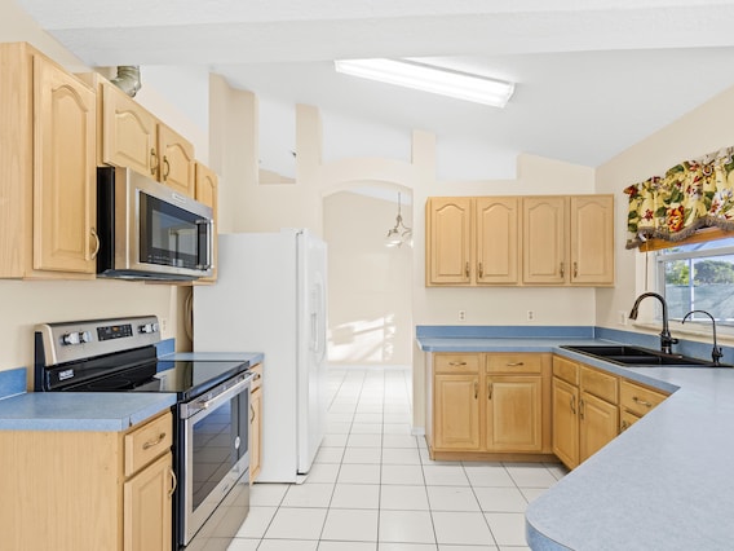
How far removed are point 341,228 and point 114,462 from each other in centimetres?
611

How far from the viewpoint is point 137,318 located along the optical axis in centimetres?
256

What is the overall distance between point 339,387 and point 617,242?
12.4ft

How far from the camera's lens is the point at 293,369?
308cm

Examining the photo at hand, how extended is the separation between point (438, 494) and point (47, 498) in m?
2.15

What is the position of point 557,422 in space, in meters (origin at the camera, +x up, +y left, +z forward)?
(-1.04, -1.35, 3.27)

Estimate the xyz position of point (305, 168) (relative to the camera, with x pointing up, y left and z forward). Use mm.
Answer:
(971, 560, 4195)

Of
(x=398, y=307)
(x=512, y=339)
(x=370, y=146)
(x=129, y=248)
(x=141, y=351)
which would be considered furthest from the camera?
(x=398, y=307)

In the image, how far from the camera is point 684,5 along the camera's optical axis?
1.82m

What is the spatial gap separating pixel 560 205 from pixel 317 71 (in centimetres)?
215

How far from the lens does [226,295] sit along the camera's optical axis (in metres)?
3.12

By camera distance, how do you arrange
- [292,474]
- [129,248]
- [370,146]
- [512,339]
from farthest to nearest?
[370,146], [512,339], [292,474], [129,248]

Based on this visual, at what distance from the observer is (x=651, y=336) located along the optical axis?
10.3ft

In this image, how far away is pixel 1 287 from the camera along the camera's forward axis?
175 centimetres

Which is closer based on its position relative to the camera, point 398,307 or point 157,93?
point 157,93

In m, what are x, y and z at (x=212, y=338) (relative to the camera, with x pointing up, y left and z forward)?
(-0.43, 1.05, 3.12)

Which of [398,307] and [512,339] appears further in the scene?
[398,307]

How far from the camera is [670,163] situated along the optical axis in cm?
295

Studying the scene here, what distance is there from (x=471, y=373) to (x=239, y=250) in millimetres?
1875

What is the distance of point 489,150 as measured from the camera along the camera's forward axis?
163 inches

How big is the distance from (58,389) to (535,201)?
3371 mm

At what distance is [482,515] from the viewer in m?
2.63

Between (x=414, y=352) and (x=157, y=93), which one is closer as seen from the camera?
(x=157, y=93)
